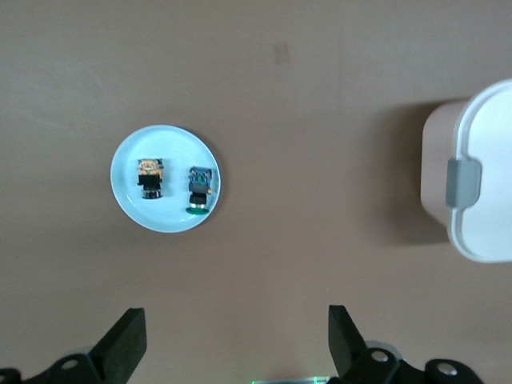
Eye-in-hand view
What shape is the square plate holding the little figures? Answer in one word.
Round
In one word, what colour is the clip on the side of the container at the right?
Grey
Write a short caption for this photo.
Two small toy figures lie on a round plate, with a lidded container off to the right and black gripper parts along the bottom edge.
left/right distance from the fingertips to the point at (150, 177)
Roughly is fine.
0.17m left
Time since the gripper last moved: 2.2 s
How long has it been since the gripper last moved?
2.2 seconds
